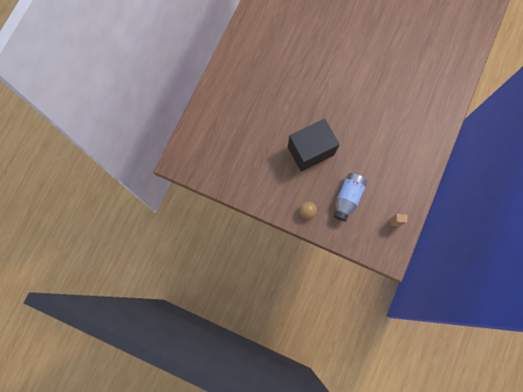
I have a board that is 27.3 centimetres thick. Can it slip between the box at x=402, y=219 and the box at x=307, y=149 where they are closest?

Nope

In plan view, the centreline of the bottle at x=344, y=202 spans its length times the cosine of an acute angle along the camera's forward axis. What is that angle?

24 deg

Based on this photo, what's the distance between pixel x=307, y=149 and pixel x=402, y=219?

25.6 centimetres

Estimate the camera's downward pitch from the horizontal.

78 deg

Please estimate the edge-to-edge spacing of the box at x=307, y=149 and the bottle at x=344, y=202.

5.7 centimetres

